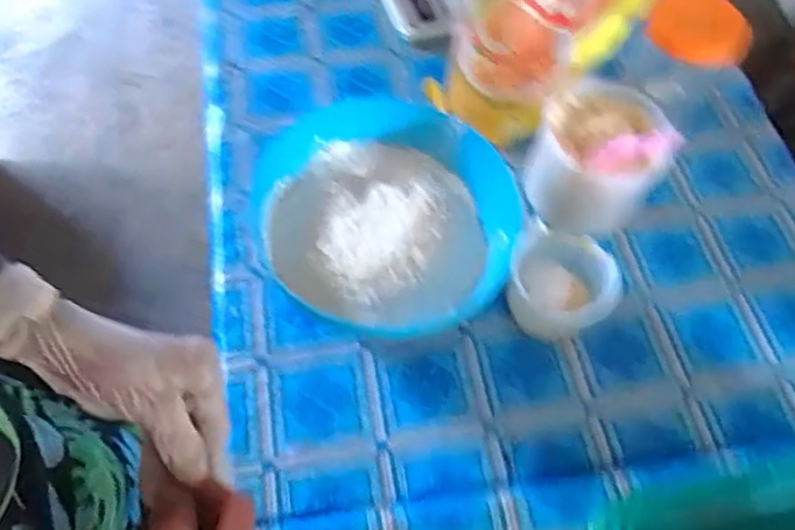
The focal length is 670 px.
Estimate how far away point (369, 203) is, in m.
0.639
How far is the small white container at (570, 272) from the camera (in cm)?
65.8
